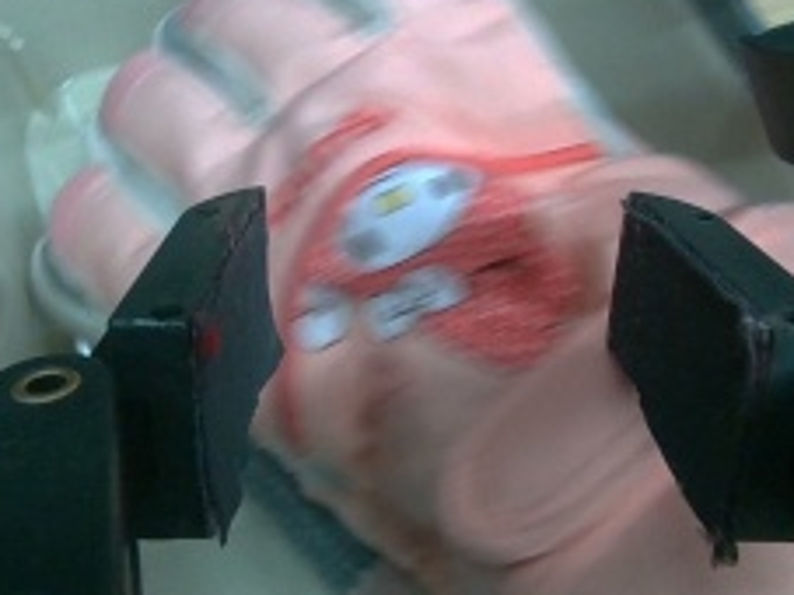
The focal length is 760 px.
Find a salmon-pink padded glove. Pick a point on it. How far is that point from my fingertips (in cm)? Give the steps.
Where the fingertips would meet: at (439, 278), depth: about 11.4 cm
Salmon-pink padded glove: at (449, 418), depth: about 12.2 cm
Forward = object depth - fingertip depth = 12.2 - 11.4 = 0.8 cm
Right of the fingertips: about 0.2 cm
Down from the fingertips: about 2.3 cm
Total distance = sqrt(forward^2 + right^2 + down^2) = sqrt(0.8^2 + 0.2^2 + 2.3^2) = 2.4 cm
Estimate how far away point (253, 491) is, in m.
0.21
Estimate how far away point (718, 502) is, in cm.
7.7
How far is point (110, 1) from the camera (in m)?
0.23
